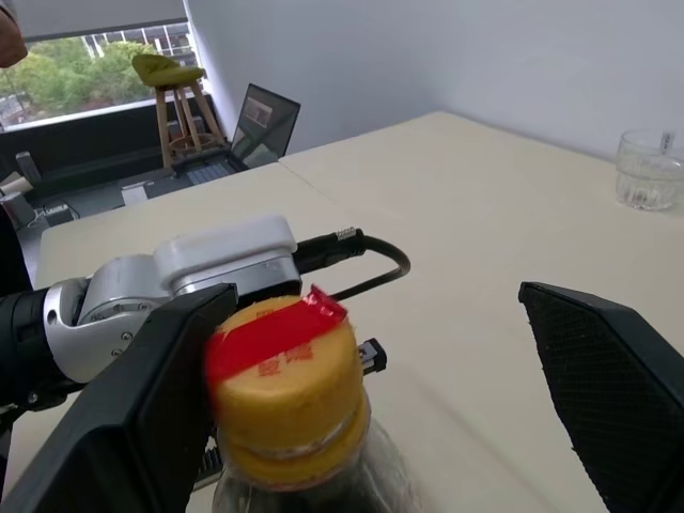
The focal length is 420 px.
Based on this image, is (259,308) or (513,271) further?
(513,271)

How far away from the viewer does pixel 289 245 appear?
0.153 m

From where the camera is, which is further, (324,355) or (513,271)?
(513,271)

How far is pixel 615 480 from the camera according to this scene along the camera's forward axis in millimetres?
70

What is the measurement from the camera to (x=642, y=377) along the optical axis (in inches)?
2.47

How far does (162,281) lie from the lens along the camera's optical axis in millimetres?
150

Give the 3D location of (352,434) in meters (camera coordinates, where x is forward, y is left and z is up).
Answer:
(0.078, -0.003, -0.033)

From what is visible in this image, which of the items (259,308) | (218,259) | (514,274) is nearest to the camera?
(259,308)

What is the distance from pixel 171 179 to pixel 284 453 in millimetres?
1132

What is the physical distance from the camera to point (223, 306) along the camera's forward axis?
9.2 cm

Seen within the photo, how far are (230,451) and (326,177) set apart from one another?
2.053ft

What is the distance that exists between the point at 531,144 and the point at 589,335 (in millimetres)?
697

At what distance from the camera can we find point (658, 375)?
0.200 feet

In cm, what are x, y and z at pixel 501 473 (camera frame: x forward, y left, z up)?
(26.5, -10.4, -13.7)

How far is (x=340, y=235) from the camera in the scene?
0.205 m

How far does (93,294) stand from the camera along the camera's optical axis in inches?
8.03

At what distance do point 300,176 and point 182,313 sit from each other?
638 millimetres

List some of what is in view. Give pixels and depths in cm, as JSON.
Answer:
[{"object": "cap", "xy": [283, 386], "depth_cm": 7.1}]
